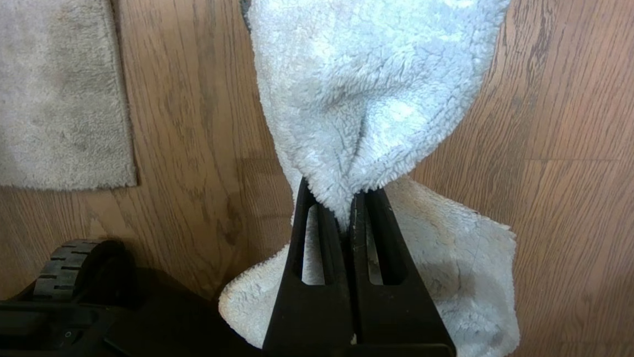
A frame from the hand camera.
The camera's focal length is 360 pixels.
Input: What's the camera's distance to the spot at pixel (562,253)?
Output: approx. 530 mm
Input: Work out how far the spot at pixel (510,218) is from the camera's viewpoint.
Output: approx. 509 mm
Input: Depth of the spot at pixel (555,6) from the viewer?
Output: approx. 417 mm
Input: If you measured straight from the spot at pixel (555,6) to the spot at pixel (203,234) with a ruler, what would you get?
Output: approx. 542 mm
